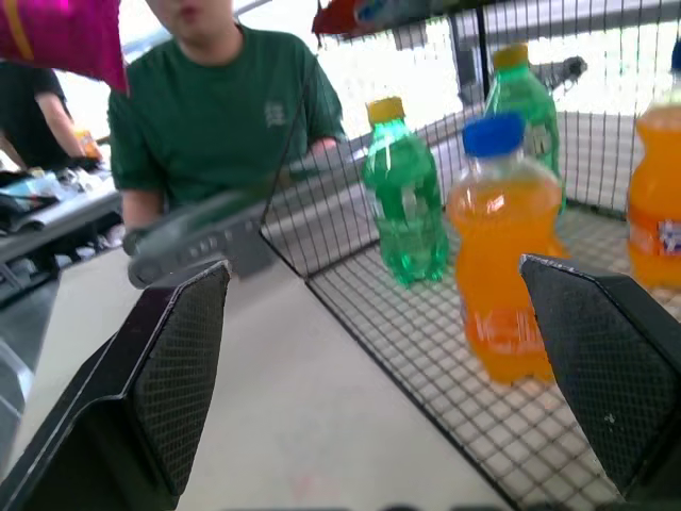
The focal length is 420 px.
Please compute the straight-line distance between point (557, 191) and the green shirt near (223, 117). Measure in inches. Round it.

29

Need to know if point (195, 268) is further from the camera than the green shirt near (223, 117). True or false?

False.

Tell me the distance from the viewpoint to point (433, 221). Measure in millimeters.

349

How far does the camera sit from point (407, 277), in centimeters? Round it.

37

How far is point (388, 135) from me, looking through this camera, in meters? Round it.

0.33

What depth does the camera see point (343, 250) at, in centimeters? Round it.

46

